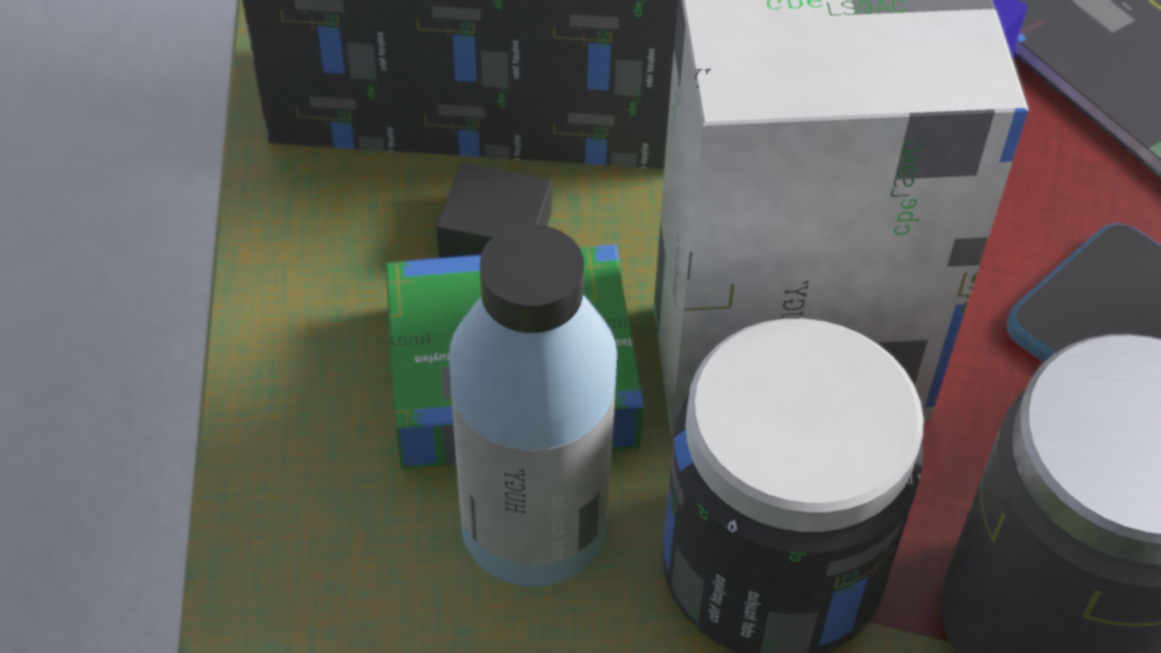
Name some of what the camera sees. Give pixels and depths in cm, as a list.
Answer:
- jar (790, 487): 50.1 cm
- box (831, 174): 52.1 cm

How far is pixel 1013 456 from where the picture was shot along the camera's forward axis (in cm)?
50.4

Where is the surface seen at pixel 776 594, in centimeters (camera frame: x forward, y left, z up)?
(53.3, -6.1, -8.3)

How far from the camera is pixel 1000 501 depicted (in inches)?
19.94

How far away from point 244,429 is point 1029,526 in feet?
0.93

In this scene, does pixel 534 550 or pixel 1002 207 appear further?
pixel 1002 207

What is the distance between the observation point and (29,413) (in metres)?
1.42

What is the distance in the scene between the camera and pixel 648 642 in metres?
0.58

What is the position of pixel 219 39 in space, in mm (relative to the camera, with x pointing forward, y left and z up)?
(1686, 352, 280)

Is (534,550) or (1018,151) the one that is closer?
(534,550)

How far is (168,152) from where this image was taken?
62.75 inches

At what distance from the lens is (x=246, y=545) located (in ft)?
1.96

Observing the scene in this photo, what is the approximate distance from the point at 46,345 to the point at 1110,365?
1129mm

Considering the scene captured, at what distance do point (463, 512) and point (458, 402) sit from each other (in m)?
0.07

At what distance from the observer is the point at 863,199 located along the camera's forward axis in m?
0.53

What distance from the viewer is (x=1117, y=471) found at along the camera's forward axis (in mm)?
483

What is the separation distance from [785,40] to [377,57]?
0.20 m
